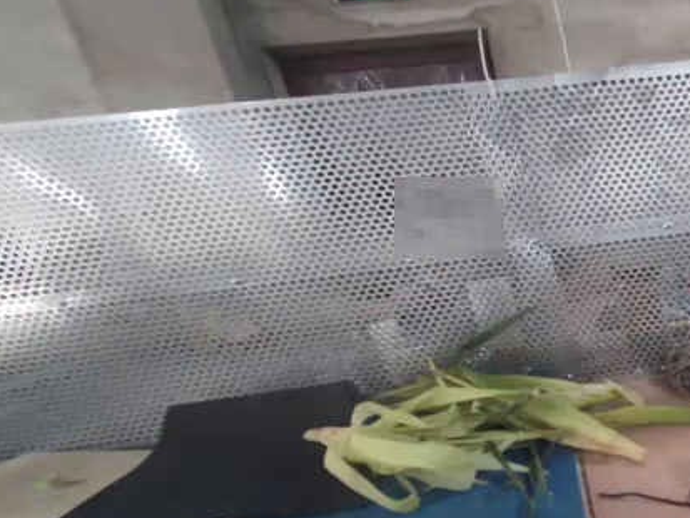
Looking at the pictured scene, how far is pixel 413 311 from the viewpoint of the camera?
67.1cm

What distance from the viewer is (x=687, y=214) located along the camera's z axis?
20.86 inches

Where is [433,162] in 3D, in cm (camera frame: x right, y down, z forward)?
(9.6, -14.5, 61.7)

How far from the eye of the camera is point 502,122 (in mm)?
584

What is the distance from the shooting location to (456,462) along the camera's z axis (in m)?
0.469

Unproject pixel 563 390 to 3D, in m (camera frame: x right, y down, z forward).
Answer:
(0.228, 0.196, 0.547)

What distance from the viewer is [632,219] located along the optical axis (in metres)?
0.550

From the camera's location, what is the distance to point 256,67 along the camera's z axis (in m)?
2.619

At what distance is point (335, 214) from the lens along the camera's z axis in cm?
66.9

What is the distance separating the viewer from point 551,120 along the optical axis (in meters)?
0.565

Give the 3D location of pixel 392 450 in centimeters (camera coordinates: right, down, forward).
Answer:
(4.0, 23.5, 50.7)

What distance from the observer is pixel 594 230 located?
1.865ft

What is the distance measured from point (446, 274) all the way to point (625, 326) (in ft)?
0.799
